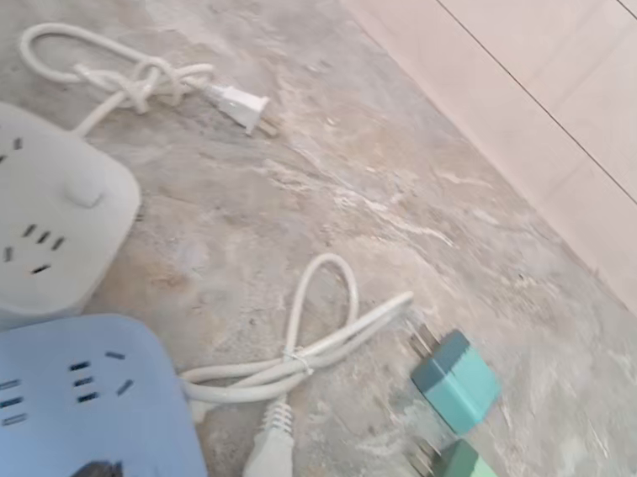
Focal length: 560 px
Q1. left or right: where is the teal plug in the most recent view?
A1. Right.

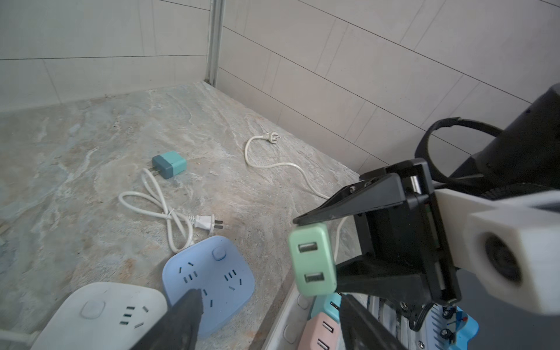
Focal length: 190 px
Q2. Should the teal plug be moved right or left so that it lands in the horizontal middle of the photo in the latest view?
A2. Right.

